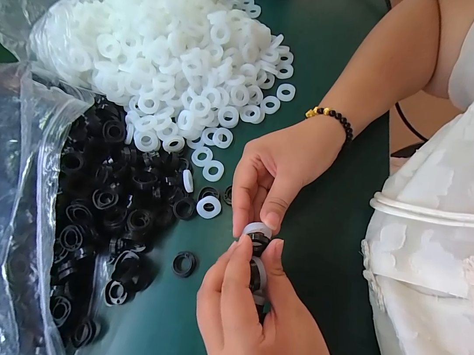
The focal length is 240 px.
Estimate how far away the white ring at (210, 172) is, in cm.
30.4
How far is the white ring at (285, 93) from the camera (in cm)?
34.1
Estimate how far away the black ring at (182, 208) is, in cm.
28.4
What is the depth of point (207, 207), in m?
0.276
